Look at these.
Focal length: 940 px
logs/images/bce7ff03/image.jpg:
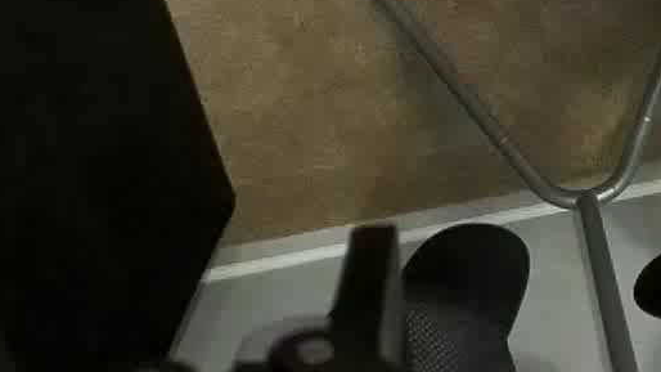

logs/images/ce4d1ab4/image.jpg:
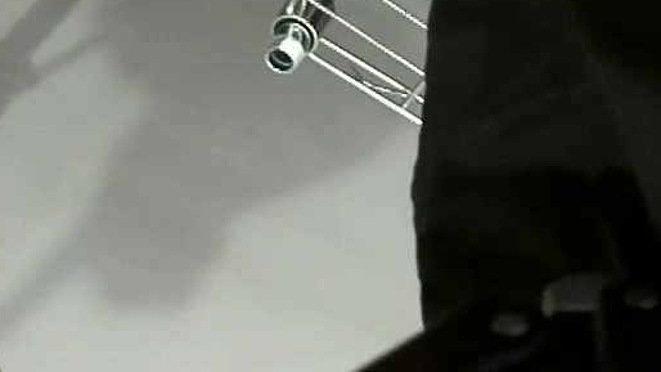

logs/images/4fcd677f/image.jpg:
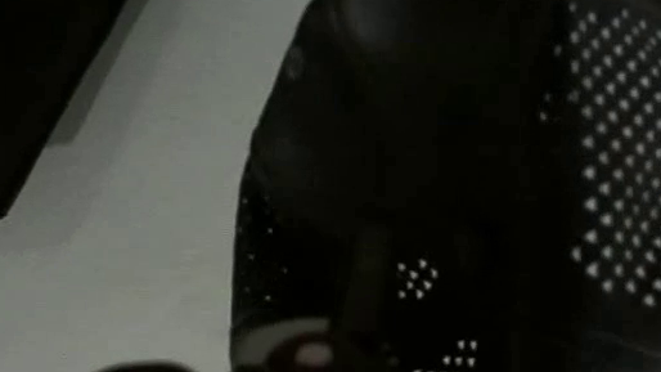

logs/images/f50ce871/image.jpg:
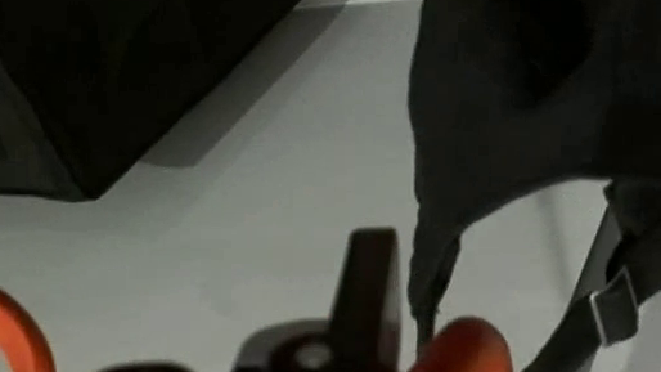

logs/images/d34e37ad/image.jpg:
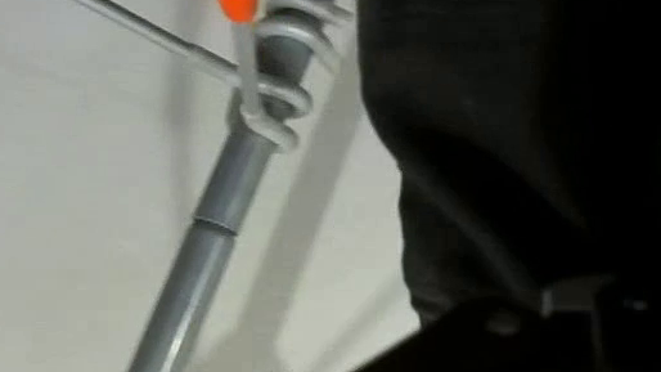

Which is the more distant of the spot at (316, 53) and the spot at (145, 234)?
the spot at (145, 234)

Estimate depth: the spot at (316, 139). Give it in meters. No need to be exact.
0.7 metres

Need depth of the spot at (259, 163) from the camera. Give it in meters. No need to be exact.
0.6 metres

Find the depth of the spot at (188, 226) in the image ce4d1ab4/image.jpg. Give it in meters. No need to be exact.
0.9 metres

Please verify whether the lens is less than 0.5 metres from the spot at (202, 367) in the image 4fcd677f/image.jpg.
no

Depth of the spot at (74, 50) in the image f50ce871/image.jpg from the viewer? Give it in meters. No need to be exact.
1.1 metres

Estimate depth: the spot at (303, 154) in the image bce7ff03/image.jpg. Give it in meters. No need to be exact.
1.7 metres

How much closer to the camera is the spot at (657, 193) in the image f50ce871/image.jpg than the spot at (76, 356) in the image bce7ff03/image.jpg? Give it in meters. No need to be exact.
0.9 metres

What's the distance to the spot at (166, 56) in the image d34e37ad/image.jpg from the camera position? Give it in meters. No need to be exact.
0.8 metres

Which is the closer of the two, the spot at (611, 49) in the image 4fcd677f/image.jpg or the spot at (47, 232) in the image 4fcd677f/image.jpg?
the spot at (611, 49) in the image 4fcd677f/image.jpg

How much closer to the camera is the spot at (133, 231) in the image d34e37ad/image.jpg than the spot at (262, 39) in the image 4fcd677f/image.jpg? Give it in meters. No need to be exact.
0.3 metres

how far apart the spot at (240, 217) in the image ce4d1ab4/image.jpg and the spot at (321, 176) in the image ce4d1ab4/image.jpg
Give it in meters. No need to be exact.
0.1 metres

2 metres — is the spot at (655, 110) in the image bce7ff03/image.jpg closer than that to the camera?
yes

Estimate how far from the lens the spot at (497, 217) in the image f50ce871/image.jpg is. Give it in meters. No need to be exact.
1.0 metres

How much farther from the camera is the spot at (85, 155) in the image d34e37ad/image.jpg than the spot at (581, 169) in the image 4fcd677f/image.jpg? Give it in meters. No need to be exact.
0.6 metres

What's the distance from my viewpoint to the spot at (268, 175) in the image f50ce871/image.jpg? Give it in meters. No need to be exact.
1.2 metres

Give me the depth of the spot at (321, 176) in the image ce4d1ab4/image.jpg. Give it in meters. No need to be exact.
1.0 metres

